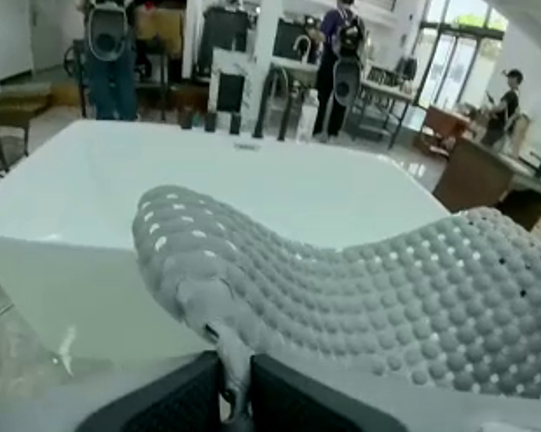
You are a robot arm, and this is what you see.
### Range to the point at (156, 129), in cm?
97.0 cm

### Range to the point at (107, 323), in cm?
60.1 cm

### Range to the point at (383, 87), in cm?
320.5 cm

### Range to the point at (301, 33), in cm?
293.5 cm

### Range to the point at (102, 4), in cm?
152.0 cm

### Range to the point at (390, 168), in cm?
117.5 cm

